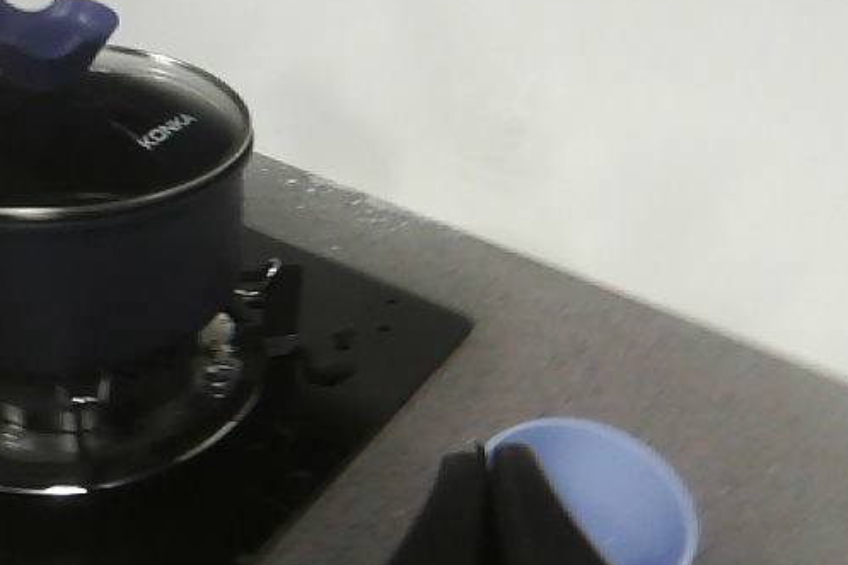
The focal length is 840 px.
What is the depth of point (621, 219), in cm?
57.8
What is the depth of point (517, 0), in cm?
53.6
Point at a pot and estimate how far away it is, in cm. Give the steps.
Pixel: (52, 98)
Opposite edges: (98, 4), (98, 371)
Size in the image = 371 − 4 = 367 px
Physical size ≈ 15.7 cm
Distance from the camera = focal length × physical size ÷ size in the image = 840 × 15.7 ÷ 367 = 35.9 cm
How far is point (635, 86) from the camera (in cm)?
52.8
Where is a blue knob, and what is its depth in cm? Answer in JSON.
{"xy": [43, 50], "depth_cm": 33.8}
